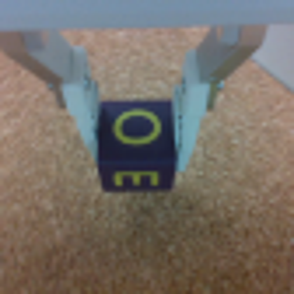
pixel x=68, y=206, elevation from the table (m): 0.000
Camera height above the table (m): 0.221
